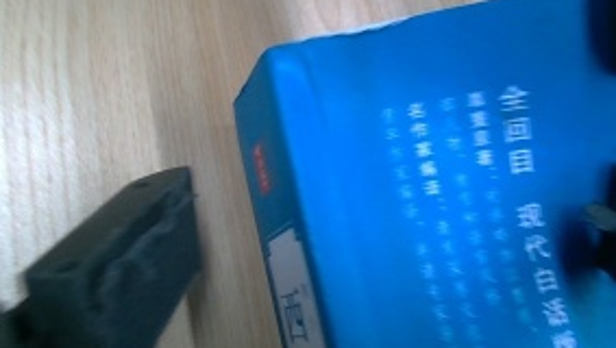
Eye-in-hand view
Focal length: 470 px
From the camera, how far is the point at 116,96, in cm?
roughly 11.7 centimeters
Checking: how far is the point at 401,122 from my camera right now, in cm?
roughly 8.5 centimeters
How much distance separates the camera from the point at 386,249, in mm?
roughly 83 millimeters
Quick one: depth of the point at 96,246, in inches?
roughly 2.6 inches
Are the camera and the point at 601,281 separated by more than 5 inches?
no
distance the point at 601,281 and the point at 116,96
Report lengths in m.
roughly 0.111 meters
